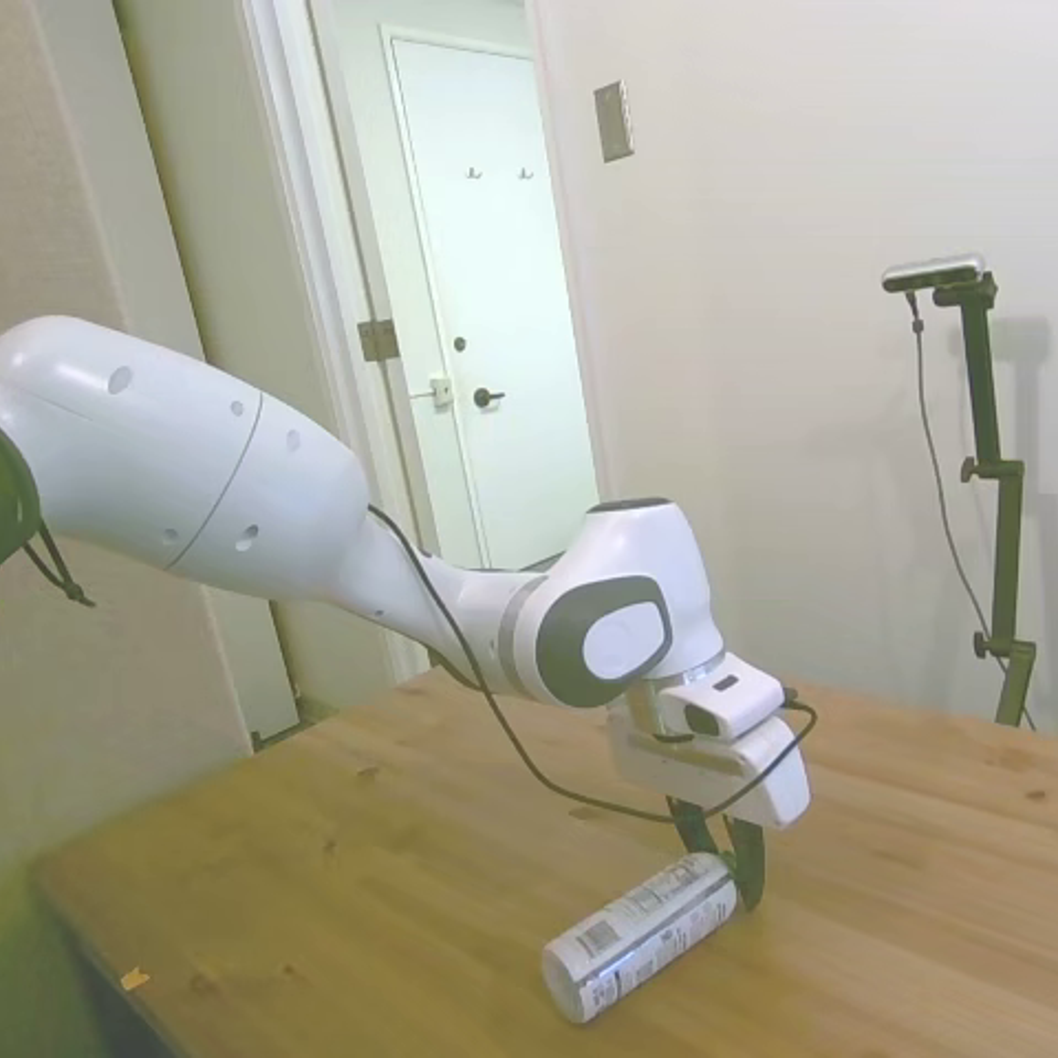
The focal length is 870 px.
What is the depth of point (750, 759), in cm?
61.9
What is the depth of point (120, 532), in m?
0.42
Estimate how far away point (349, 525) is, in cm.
48.7
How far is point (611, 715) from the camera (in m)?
0.75
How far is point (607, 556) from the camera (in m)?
0.61
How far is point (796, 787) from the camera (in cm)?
63.5
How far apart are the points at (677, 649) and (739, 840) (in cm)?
16.8
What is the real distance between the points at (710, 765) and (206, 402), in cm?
43.3
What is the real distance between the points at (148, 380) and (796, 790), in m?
0.49
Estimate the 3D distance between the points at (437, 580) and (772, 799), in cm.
29.0
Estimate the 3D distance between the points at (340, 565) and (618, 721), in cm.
32.3
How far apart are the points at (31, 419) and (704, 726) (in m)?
0.44
